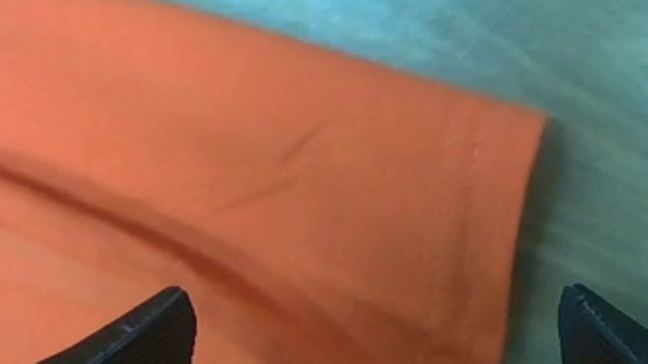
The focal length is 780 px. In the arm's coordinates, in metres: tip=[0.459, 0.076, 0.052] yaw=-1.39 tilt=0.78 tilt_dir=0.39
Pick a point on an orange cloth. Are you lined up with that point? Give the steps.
Orange cloth: pixel (10, 148)
Where the gripper would land if lowered straight down: (404, 272)
Offset right in the picture ~ -0.103 m
Offset up in the picture ~ 0.028 m
Picture right, in the arm's axes = (cos(yaw), sin(yaw)) = (cos(-1.39), sin(-1.39)) = (0.180, -0.984)
Picture up, in the arm's axes = (-sin(yaw), cos(yaw)) = (0.984, 0.180)
Move = offset right * picture right + offset up * picture up = -0.103 * (0.180, -0.984) + 0.028 * (0.984, 0.180) = (0.009, 0.106) m
Target = tip + move = (0.459, 0.076) + (0.009, 0.106) = (0.468, 0.182) m
Distance to move = sqrt(0.009**2 + 0.106**2) = 0.106 m
Lined up (within 0.02 m)? 0.106 >= 0.02, so no
